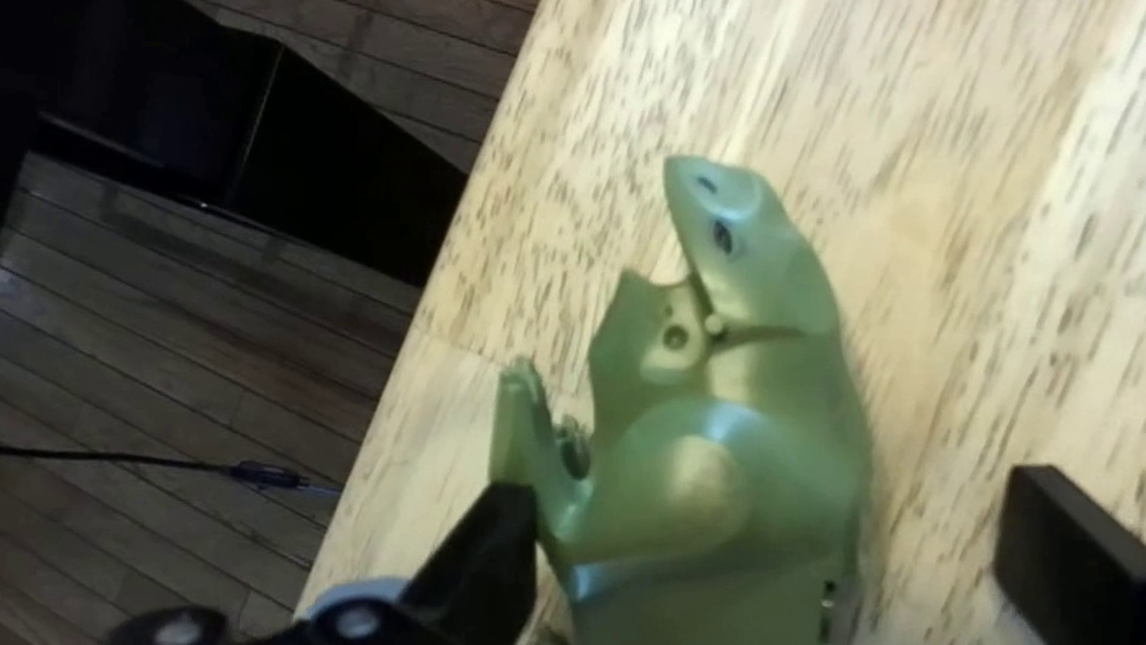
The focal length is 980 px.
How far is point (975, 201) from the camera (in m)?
0.172
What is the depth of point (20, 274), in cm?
130.9
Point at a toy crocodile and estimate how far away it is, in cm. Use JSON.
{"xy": [707, 498], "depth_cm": 14.2}
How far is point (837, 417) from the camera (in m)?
0.152
